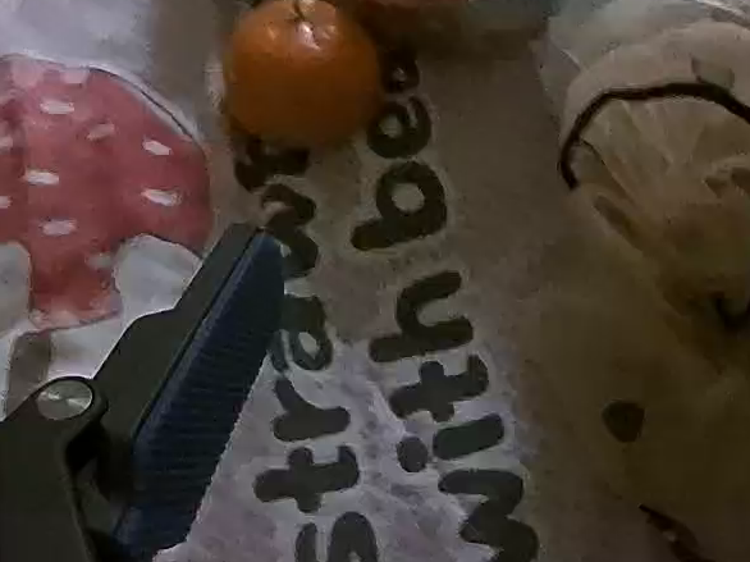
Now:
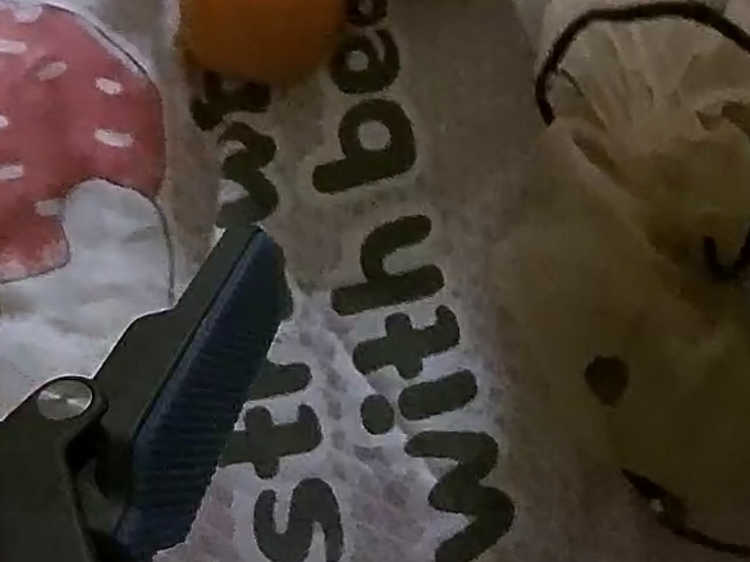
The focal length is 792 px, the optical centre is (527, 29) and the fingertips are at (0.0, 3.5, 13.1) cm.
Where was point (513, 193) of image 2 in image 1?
[538, 252]
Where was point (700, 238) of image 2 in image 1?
[710, 294]
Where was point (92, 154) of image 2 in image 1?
[141, 211]
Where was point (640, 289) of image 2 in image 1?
[655, 340]
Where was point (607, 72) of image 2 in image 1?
[626, 144]
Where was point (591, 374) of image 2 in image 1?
[610, 416]
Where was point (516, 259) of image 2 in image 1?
[541, 312]
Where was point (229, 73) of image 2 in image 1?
[271, 137]
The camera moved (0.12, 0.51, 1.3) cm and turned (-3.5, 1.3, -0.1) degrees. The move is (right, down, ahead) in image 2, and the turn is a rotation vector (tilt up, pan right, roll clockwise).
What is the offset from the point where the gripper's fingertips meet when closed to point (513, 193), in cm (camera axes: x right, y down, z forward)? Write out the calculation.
In image 1: (538, 252)
Lens distortion: small
Corrected for the turn = (538, 252) rotated by (3.5, -1.3, 0.1) degrees = (520, 201)
Shift in y = 201 - 193 = 8 px, too small to triangulate
Estimated depth ≈ 16.4 cm
Right of the camera = (x - centre x) × depth / focal length = (513 - 527) × 16.4 / 792 = -0.3 cm
Down from the camera = (y - centre y) × depth / focal length = (193 - 29) × 16.4 / 792 = 3.4 cm
Offset = (right, down, depth) - fingertips = (-0.3, 3.4, 16.4) - (0.0, 3.5, 13.1) = (-0.3, -0.1, 3.3) cm
Would closing now pinch that exact spot? no
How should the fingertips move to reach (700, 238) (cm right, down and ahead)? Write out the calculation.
In image 1: (710, 294)
Lens distortion: too large to triangulate
Estimated depth ≈ 12.7 cm
Right of the camera ≈ 2.9 cm
Down from the camera ≈ 3.5 cm
Offset = (right, down, depth) - fingertips = (2.9, 3.5, 12.7) - (0.0, 3.5, 13.1) = (2.9, 0.0, -0.4) cm
Would closing now pinch that exact spot? maybe
